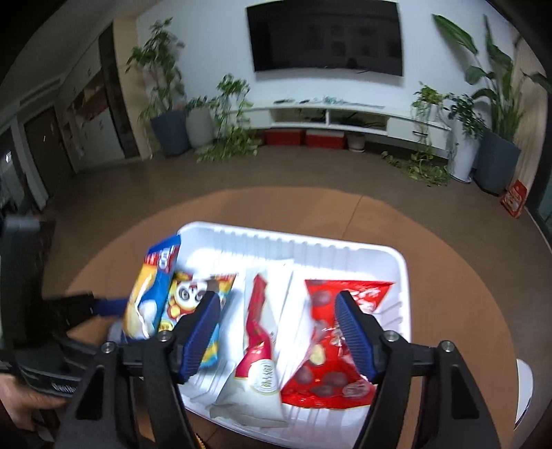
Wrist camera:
Need depth of the panda snack bag at [186, 297] from the camera. Report lengths in centimetres. No need to be exact. Reply in plain English. -> That's 18cm.
How far do you reckon the panda snack bag at [186, 297] is from the point at [262, 161], in centimetres? No need to be exact. Reply in plain English. -> ~171cm
Am I right that the white-and-red packet at [259, 332] is closer to the camera than the blue cake packet at [152, 297], or not? -> Yes.
Tell me the distance from the viewpoint to the white ribbed tray at [345, 247]. Report lengths in centimetres. No need to be exact. Reply in plain English. -> I'd say 22cm.
Which of the point at [415, 328] or the red chocolate bag at [331, 345] is the shorter distance from the camera? Reply in plain English. -> The red chocolate bag at [331, 345], I think.
Is the camera more than 90cm away from the point at [314, 88]? -> Yes.
which is deeper the point at [134, 217] or the point at [262, 161]
Reply in plain English. -> The point at [262, 161] is the farther one.
